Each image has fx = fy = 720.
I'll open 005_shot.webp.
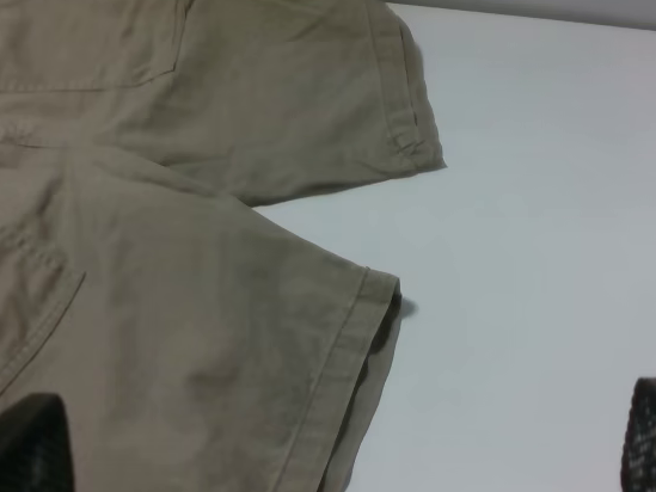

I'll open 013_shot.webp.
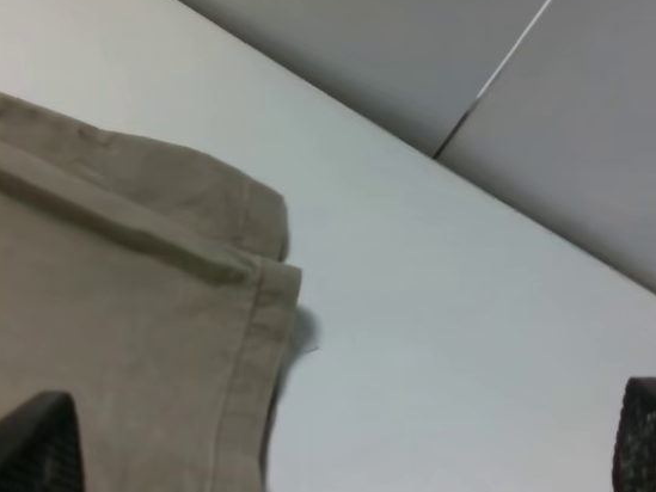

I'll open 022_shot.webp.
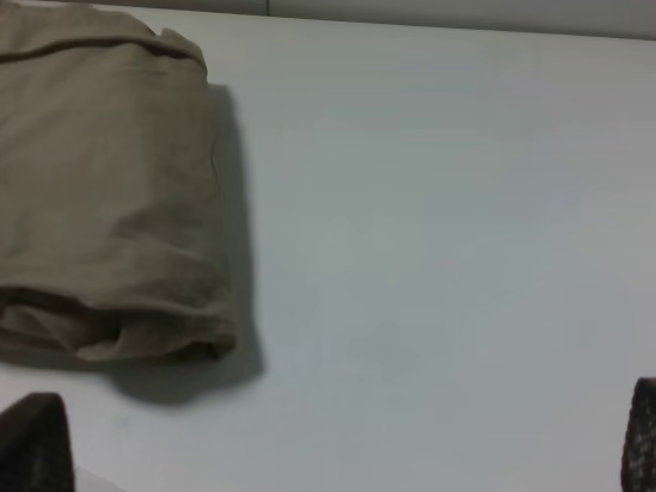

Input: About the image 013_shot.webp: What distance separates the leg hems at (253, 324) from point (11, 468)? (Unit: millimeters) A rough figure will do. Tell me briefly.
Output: 280 millimeters
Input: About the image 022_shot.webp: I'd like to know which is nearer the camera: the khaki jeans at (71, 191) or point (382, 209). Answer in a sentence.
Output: The khaki jeans at (71, 191) sit closer.
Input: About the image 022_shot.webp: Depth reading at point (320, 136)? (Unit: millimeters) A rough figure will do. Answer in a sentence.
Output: Its depth is about 559 millimeters.
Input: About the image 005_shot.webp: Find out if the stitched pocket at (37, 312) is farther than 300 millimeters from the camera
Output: Yes
